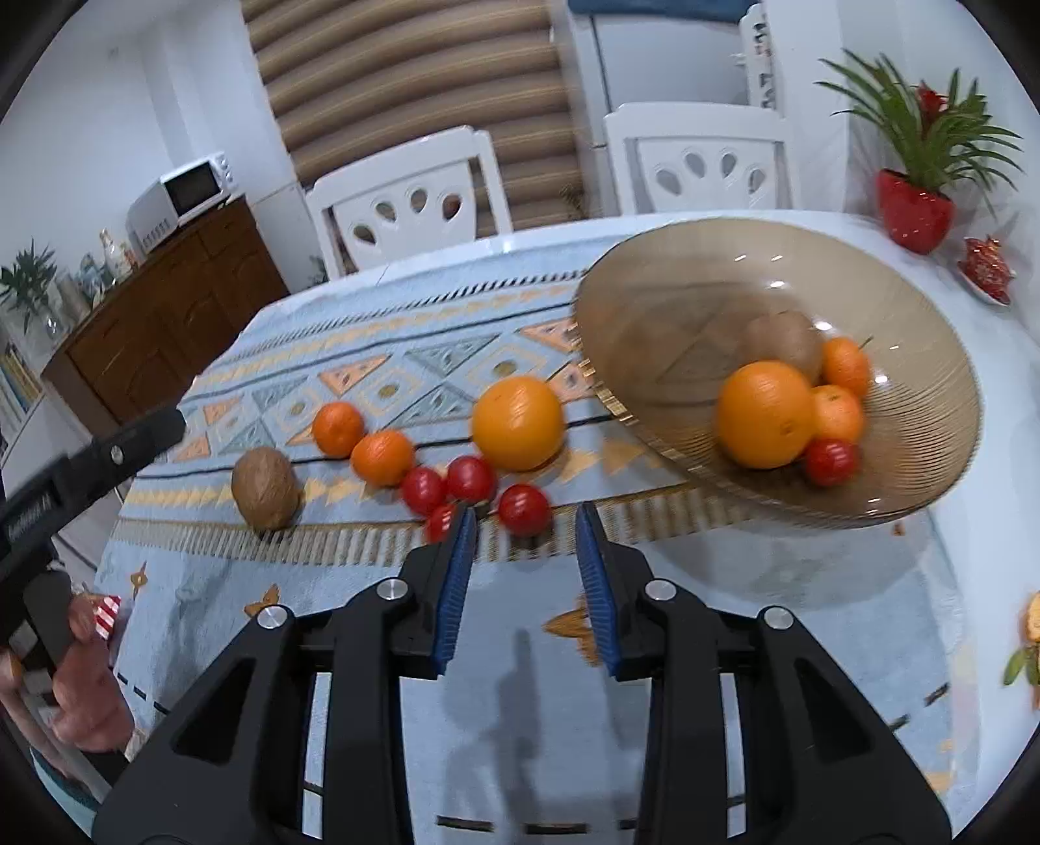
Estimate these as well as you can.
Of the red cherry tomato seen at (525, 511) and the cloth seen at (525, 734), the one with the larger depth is the red cherry tomato.
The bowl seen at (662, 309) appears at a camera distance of 28.8 cm.
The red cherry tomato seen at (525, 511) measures 2.6 cm across.
